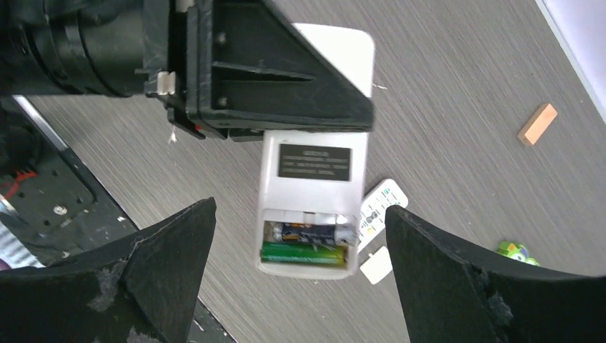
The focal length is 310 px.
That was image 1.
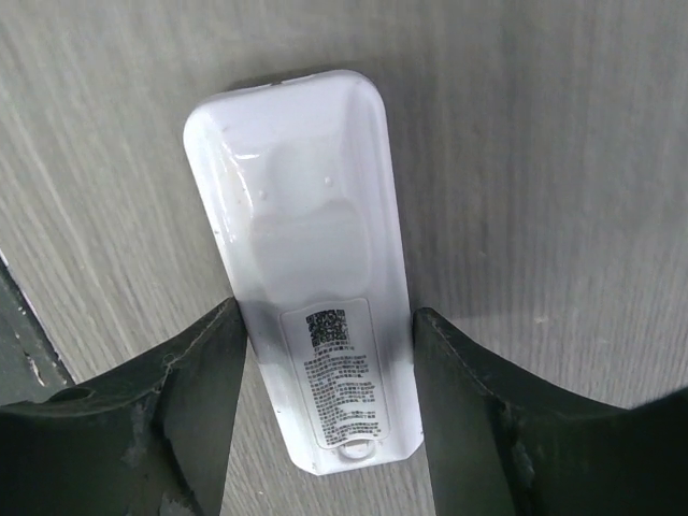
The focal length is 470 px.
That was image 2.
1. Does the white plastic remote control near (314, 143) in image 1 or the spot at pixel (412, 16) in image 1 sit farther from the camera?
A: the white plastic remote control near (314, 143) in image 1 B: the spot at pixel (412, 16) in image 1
B: the spot at pixel (412, 16) in image 1
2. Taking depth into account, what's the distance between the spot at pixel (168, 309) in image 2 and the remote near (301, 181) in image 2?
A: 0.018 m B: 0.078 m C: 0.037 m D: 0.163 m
B: 0.078 m
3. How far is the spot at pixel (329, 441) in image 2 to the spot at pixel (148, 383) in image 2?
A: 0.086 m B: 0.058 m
A: 0.086 m
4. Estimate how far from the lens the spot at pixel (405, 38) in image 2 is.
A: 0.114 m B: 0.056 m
A: 0.114 m
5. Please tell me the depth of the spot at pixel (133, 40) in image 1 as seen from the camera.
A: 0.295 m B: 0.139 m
B: 0.139 m
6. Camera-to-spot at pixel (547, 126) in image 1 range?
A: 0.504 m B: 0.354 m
A: 0.504 m
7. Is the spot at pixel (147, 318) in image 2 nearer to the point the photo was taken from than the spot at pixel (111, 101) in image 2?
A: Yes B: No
B: No
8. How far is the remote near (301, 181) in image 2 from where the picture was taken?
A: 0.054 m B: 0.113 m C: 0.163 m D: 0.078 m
B: 0.113 m
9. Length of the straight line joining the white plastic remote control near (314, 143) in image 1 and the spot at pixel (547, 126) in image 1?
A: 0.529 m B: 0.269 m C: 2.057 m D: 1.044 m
A: 0.529 m
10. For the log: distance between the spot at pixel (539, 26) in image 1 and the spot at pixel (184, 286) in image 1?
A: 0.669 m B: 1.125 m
A: 0.669 m
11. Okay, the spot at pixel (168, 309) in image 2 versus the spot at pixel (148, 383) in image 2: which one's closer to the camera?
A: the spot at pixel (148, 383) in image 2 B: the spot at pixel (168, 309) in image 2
A: the spot at pixel (148, 383) in image 2
